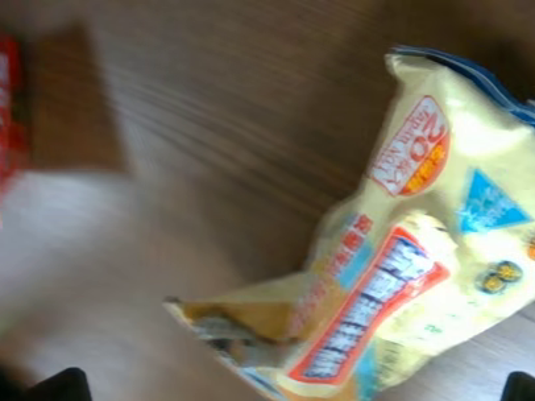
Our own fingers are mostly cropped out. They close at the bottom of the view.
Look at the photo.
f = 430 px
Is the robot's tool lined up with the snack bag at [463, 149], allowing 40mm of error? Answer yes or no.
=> no
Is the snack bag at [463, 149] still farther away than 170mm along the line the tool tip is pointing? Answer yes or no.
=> no
